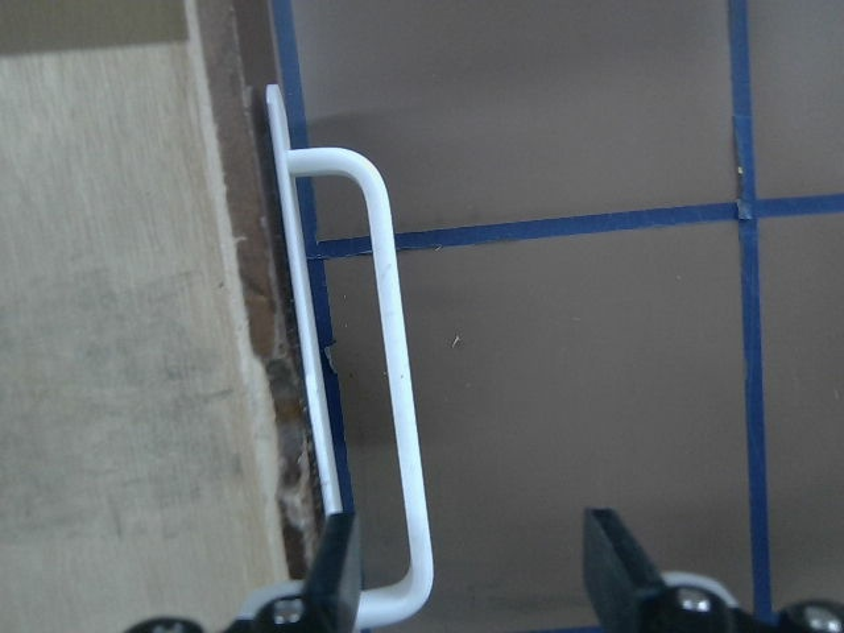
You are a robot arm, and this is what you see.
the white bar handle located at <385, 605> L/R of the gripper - Left
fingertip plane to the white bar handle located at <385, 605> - 0.06m
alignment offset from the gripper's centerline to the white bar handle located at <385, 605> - Left 0.03m, then down 0.05m
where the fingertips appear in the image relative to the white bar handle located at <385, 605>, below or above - Above
